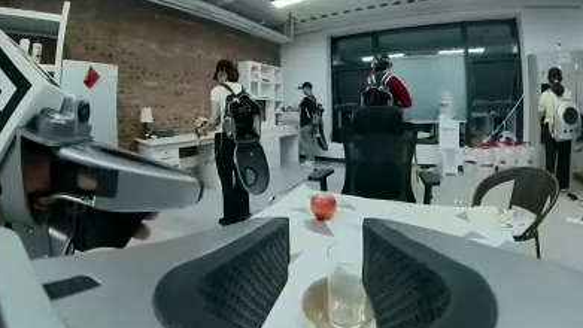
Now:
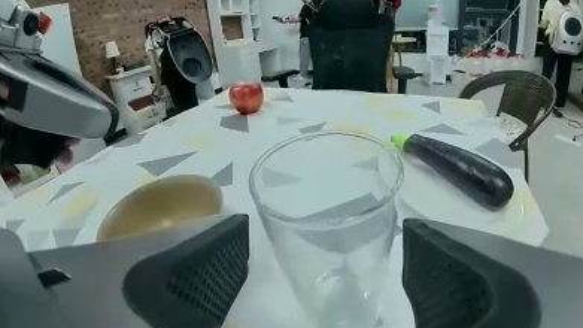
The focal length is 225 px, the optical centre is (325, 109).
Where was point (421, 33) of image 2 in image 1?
[433, 126]
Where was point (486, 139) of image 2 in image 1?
[505, 238]
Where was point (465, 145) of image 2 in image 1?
[490, 244]
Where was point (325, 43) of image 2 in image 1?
[357, 147]
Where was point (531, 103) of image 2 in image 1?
[537, 196]
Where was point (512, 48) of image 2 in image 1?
[519, 136]
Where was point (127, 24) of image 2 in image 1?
[164, 94]
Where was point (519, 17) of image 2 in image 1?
[524, 106]
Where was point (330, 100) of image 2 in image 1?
[379, 209]
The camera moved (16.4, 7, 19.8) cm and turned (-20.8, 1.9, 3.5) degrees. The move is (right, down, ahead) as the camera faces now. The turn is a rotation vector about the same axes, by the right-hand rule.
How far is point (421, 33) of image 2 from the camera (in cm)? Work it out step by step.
Match in image 1: (433, 126)
Lens distortion: too large to triangulate
Estimated depth ≈ 336.6 cm
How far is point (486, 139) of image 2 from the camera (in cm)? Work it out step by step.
Match in image 1: (505, 238)
Lens distortion: too large to triangulate
Estimated depth ≈ 31.8 cm
